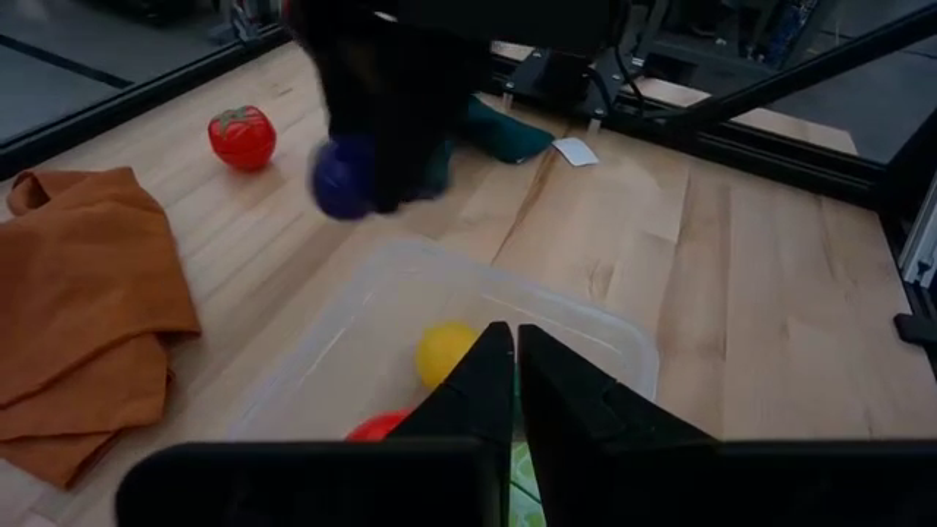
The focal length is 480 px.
Where does the red tomato at [242, 133] sit, left or right, with respect to the gripper?

Left.

What forward advance puts the fingertips level with the yellow lemon? Measure in centimetres. Round it.

About 14 cm.

Camera view: the yellow lemon left or right of the gripper?

Left.

Along the line the hand is pointing, how far ahead of the fingertips does the red tomato at [242, 133] lie? Measure in centimetres. Round it.

About 32 cm.

